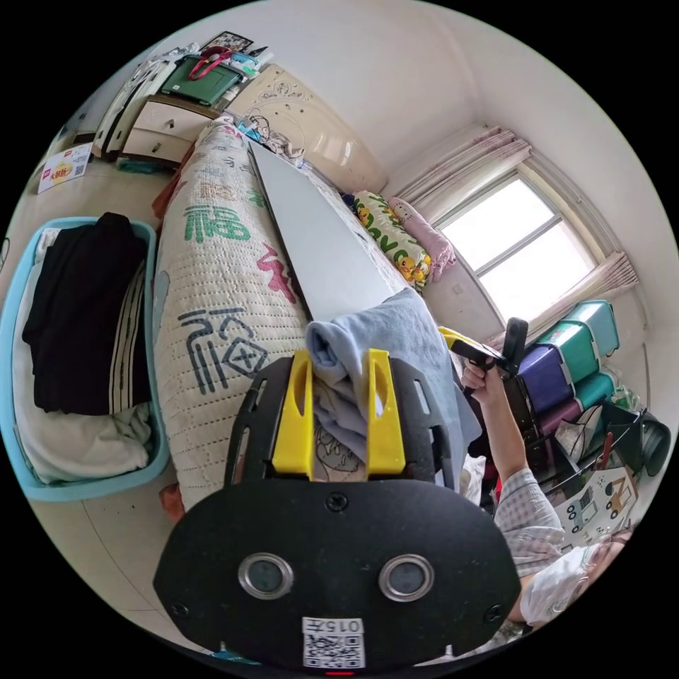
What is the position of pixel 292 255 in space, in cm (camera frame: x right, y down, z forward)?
(-8.5, -15.8, 31.5)

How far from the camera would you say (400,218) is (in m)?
1.859

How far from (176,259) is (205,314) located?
3.98 inches

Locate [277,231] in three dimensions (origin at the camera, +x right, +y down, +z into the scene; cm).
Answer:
(-13.5, -24.3, 36.3)

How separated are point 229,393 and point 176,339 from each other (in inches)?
3.00

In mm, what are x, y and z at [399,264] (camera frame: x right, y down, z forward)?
(534, -777, 1715)

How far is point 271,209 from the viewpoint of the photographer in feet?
1.198

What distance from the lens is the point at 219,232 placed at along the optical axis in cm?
23.3

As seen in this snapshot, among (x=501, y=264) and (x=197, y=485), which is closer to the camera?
(x=197, y=485)

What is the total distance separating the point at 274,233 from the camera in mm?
347

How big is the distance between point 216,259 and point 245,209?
0.217 m

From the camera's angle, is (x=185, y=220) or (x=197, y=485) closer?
(x=197, y=485)

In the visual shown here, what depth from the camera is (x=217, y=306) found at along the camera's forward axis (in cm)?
18.1

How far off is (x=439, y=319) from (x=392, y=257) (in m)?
1.071

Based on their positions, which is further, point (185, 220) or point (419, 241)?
point (419, 241)

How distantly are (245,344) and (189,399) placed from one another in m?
0.075

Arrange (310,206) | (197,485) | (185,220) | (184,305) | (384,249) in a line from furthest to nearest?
(384,249) → (310,206) → (185,220) → (184,305) → (197,485)

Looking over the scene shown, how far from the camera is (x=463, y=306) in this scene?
6.993 ft

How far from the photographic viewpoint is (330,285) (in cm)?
36.5

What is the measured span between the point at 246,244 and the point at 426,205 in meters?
2.792

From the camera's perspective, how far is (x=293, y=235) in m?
0.369

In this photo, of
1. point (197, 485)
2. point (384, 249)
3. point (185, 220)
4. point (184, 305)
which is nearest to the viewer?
point (197, 485)

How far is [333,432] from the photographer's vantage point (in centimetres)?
18.0
